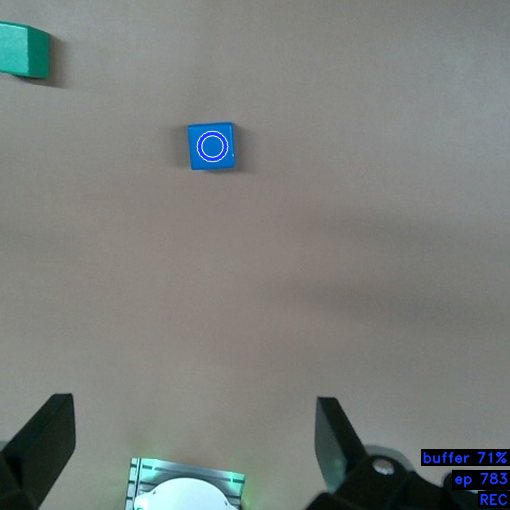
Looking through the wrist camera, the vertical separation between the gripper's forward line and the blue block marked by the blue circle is 14.8 cm up.
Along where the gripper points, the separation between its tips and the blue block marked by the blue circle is 31.9 cm.
